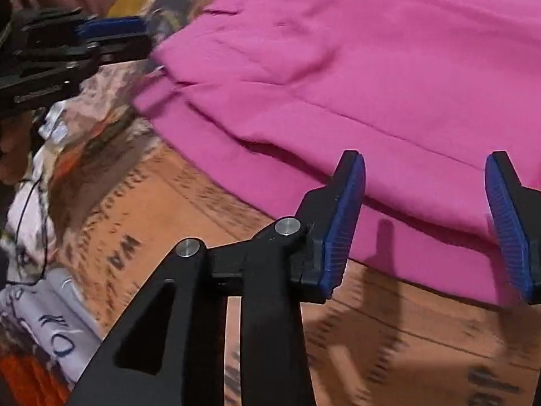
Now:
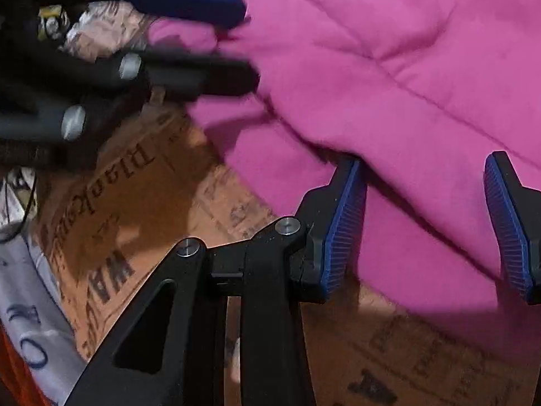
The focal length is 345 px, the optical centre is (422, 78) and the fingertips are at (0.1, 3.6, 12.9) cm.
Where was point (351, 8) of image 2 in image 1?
[265, 52]
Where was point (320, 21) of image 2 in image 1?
[245, 65]
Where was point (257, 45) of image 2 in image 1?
[204, 85]
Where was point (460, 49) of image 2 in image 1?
[345, 68]
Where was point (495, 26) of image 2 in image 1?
[373, 47]
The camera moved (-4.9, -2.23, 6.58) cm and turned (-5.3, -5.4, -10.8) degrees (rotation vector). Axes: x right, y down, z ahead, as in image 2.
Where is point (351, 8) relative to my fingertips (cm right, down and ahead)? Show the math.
In image 1: (265, 52)
Lens distortion: too large to triangulate
Estimated depth ≈ 16.9 cm
Right of the camera = (x - centre x) * depth / focal length = (351 - 422) * 16.9 / 345 = -3.5 cm
Down from the camera = (y - centre y) * depth / focal length = (8 - 78) * 16.9 / 345 = -3.4 cm
From the fingertips = (right, down, depth) - fingertips = (-3.5, -3.4, 16.9) - (0.1, 3.6, 12.9) = (-3.6, -7.0, 4.0) cm
Between the fingers? no
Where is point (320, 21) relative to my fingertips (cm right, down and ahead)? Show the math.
In image 1: (245, 65)
Lens distortion: too large to triangulate
Estimated depth ≈ 16.1 cm
Right of the camera ≈ -5.0 cm
Down from the camera ≈ -2.8 cm
From the fingertips = (right, down, depth) - fingertips = (-5.0, -2.8, 16.1) - (0.1, 3.6, 12.9) = (-5.1, -6.4, 3.2) cm
Between the fingers? no
